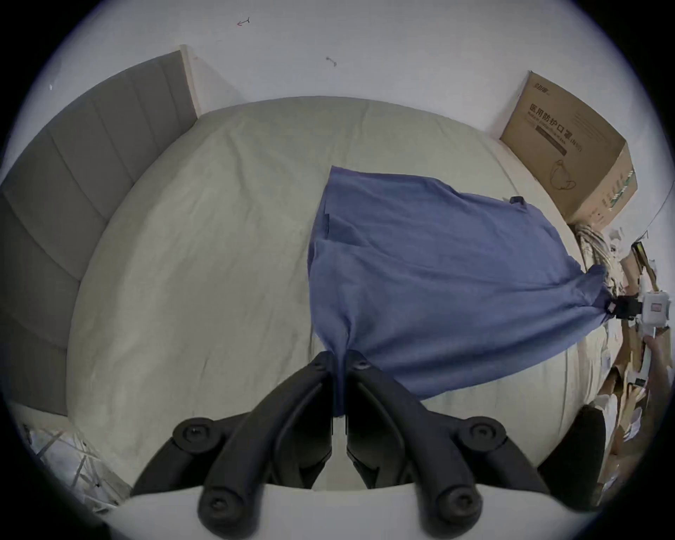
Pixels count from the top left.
<question>Judge whether the shirt near (419, 273) lies more than 12 centimeters away from the camera.</question>
<answer>Yes</answer>
<question>How far is the point at (441, 135) from where the picture was taken? No need to be exact.</question>
<answer>49 centimeters</answer>
<question>Which is farther out, the point at (430, 258) or the point at (482, 198)?</question>
<answer>The point at (482, 198)</answer>
<question>Say the depth of the point at (272, 103). No need to be exact.</question>
<answer>56 centimeters</answer>
